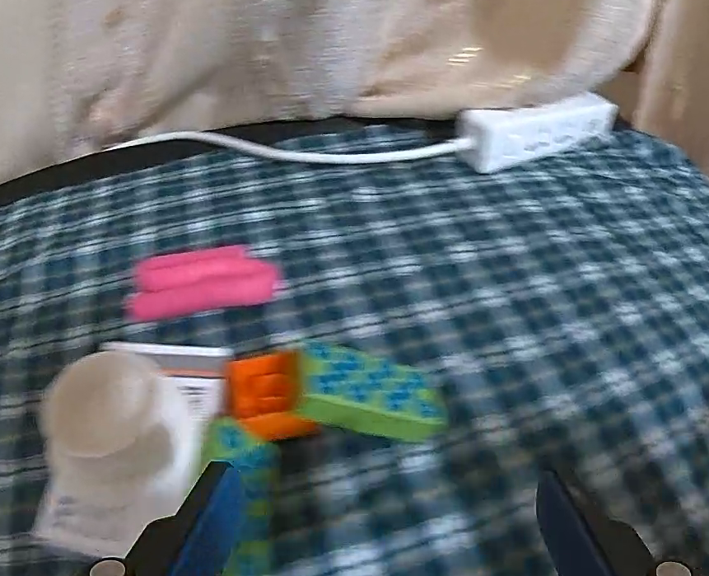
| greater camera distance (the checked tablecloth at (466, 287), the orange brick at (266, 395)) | the checked tablecloth |
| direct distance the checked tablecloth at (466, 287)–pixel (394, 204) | 91mm |
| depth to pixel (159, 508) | 161mm |
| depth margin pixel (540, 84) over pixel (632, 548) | 276mm |
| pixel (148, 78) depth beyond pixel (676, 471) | 163mm |
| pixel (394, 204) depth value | 344mm |
